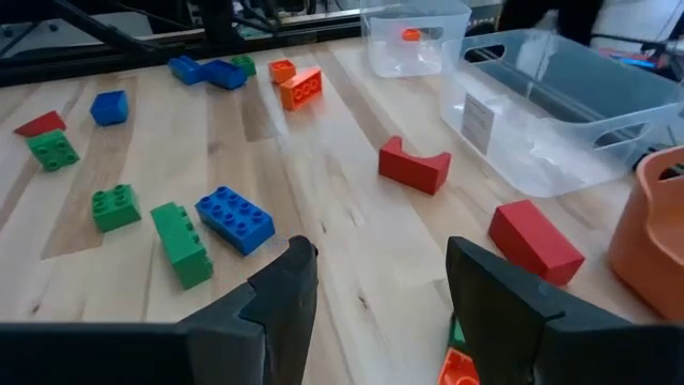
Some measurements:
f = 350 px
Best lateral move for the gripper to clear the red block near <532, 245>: left.
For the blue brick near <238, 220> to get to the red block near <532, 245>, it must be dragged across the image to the right.
